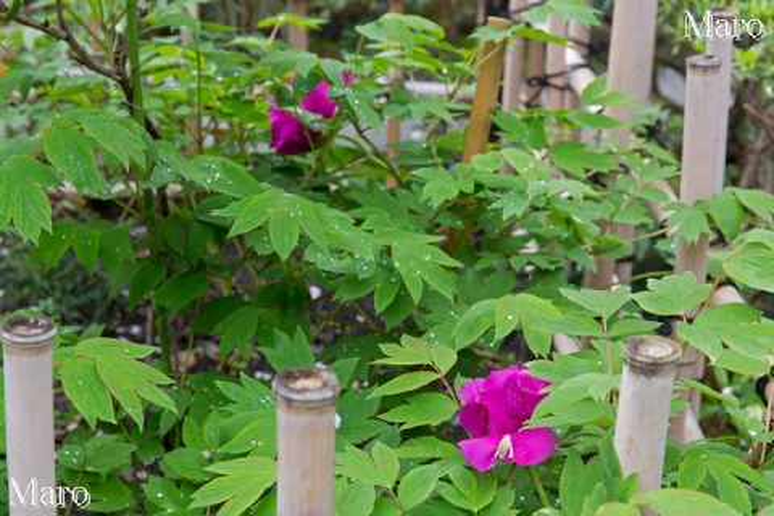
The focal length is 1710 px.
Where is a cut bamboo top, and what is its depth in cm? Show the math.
Pixel: (307, 389)
Endpoints: (273, 387), (337, 389)
Apparent span = sqrt((337 - 273)**2 + (389 - 387)**2) = 64 px
True span ~ 5.3 cm
Depth = focal length * true span / apparent span = 1710 * 5.3 / 64 = 141.6 cm
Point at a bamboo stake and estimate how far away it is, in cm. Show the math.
Pixel: (699, 187)
Endpoints: (686, 439), (705, 55)
Apparent span = sqrt((705 - 686)**2 + (439 - 55)**2) = 384 px
True span ~ 50.9 cm
Depth = focal length * true span / apparent span = 1710 * 50.9 / 384 = 226.7 cm
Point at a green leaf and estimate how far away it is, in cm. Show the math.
Pixel: (110, 378)
Endpoints: (62, 365), (173, 402)
Apparent span = sqrt((173 - 62)**2 + (402 - 365)**2) = 117 px
True span ~ 12.1 cm
Depth = focal length * true span / apparent span = 1710 * 12.1 / 117 = 176.8 cm
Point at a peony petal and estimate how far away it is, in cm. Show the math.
Pixel: (502, 402)
Endpoints: (502, 370), (502, 434)
Apparent span = 434 - 370 = 64 px
True span ~ 6.7 cm
Depth = focal length * true span / apparent span = 1710 * 6.7 / 64 = 179.0 cm
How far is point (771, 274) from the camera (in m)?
1.814
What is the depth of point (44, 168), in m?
1.878
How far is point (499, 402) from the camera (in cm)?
176.7
